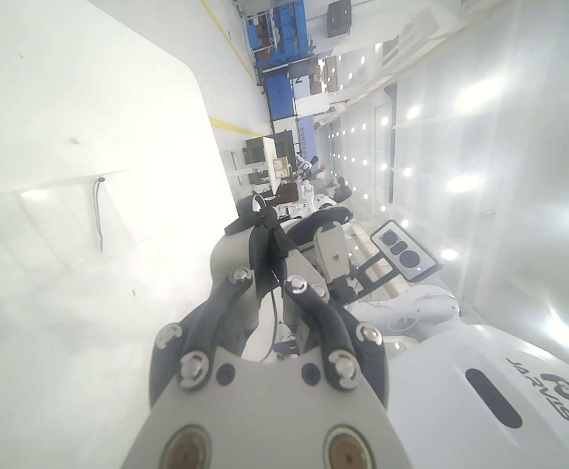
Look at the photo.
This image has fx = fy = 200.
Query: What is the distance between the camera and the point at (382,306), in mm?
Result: 530 mm
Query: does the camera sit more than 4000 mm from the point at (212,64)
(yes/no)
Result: no
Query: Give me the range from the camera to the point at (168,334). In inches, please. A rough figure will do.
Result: 3 in
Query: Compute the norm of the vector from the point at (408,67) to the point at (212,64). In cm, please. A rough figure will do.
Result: 488 cm
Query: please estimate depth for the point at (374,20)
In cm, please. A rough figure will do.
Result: 408 cm
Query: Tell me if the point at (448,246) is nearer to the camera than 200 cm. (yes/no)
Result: no
